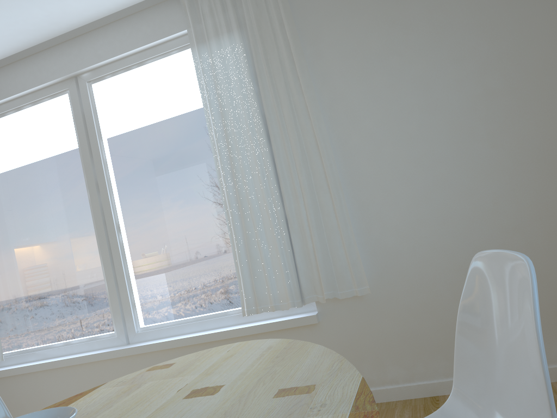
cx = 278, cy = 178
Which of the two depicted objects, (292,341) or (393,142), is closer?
(292,341)

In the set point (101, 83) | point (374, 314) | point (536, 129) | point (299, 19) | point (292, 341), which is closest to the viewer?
point (292, 341)

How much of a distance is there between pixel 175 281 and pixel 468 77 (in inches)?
86.4

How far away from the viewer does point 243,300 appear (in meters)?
2.91

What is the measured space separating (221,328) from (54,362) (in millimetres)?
1239

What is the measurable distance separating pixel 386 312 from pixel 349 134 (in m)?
1.03

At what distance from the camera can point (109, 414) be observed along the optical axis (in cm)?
120

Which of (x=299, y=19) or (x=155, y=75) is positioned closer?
(x=299, y=19)

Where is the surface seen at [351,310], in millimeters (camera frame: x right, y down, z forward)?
(421, 758, 2767)

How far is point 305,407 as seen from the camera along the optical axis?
3.11 feet

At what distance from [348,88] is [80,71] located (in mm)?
1901

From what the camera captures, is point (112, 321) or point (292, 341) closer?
point (292, 341)

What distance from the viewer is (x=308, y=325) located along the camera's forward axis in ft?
9.32

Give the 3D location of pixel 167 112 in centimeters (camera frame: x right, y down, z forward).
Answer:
(-75, -45, 326)

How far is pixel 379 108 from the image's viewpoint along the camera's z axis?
2754 mm

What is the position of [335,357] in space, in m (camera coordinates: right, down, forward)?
(0.15, 0.46, 1.23)

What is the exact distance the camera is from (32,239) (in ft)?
11.7

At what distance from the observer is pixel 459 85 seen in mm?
2629

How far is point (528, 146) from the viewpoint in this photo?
2520 millimetres

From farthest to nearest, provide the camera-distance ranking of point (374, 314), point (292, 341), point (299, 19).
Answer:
point (299, 19)
point (374, 314)
point (292, 341)

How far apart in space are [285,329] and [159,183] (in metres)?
1.27

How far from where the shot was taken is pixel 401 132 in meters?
2.71

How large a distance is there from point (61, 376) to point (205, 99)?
7.11 ft
